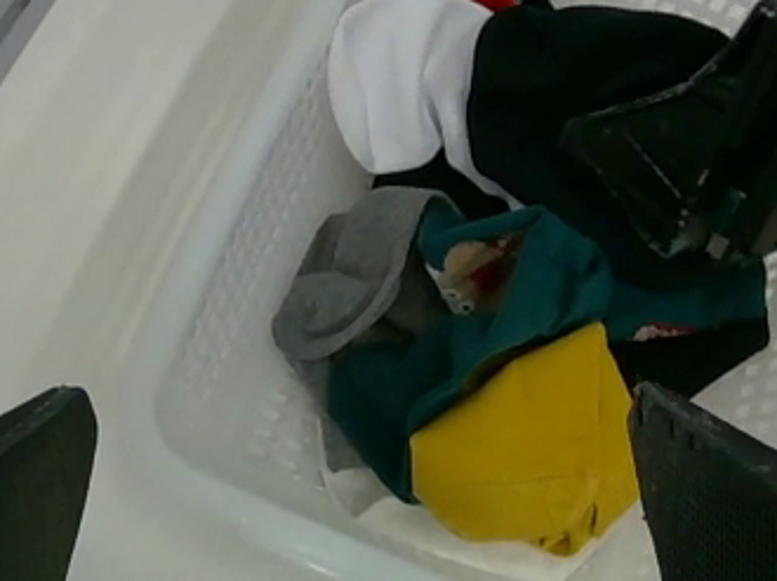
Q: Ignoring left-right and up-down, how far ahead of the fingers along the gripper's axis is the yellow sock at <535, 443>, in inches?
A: Roughly 4.3 in.
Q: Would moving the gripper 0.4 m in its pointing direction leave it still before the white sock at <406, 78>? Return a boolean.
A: False
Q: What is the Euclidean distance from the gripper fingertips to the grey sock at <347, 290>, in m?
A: Roughly 0.258 m.
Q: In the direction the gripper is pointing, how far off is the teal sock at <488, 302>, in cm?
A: Roughly 16.1 cm.
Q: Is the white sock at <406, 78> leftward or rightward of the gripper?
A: Right.
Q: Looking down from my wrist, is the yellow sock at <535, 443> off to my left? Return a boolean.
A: False
